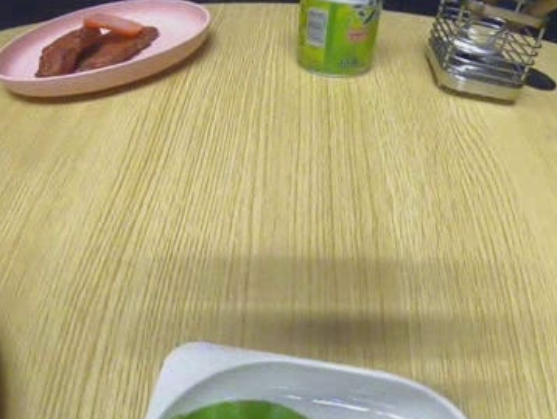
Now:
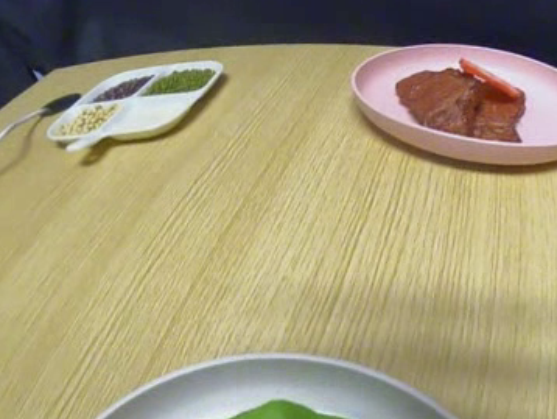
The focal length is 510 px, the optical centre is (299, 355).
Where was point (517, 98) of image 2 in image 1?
[141, 35]
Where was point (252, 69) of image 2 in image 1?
out of view
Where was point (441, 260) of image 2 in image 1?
[9, 177]
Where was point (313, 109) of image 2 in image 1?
out of view
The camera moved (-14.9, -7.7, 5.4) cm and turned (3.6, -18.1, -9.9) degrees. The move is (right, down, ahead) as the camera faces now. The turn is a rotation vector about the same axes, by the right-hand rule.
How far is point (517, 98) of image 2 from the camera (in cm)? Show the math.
Same point in image 1: (141, 35)
Lens distortion: too large to triangulate
Depth by eye ≈ 33.4 cm
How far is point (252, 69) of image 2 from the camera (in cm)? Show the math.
Same point in image 1: out of view, so can't triangulate
Depth by eye ≈ 46.0 cm
